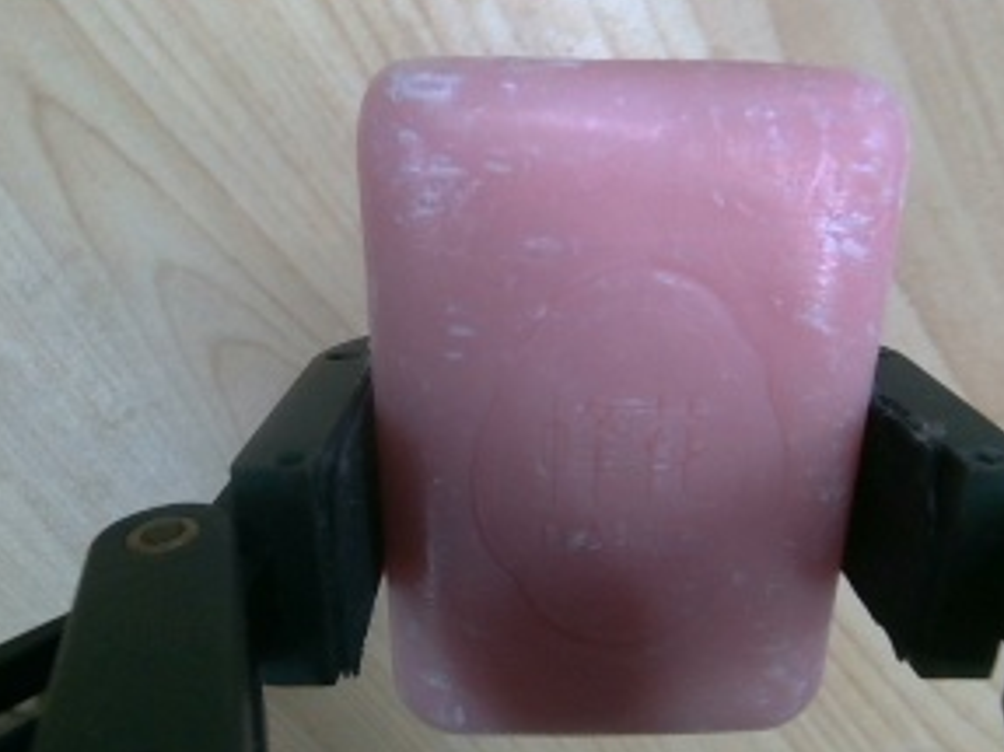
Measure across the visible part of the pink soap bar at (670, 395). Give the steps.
Actual span ≈ 4.3 cm
Edge pixels: (376, 395), (865, 395)
Apparent span = 865 - 376 = 489 px
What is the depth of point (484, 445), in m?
0.066
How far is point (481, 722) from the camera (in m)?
0.078
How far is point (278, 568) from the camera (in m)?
0.064
